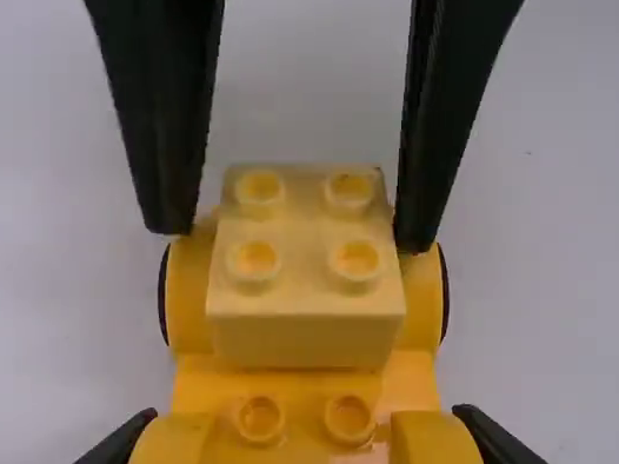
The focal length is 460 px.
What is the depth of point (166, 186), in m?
0.079
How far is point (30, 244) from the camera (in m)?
0.132
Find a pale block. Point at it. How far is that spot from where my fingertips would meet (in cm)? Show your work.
Where the fingertips would meet: pixel (307, 432), depth ~ 9.5 cm
Pale block: pixel (306, 339), depth ~ 7.8 cm
Forward = object depth - fingertip depth = 7.8 - 9.5 = -1.7 cm
Right of the fingertips ~ 0.0 cm
Down from the fingertips ~ -2.2 cm
Distance = sqrt(forward**2 + right**2 + down**2) = sqrt((-1.7)**2 + 0.0**2 + (-2.2)**2) = 2.8 cm
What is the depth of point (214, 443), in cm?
8.0
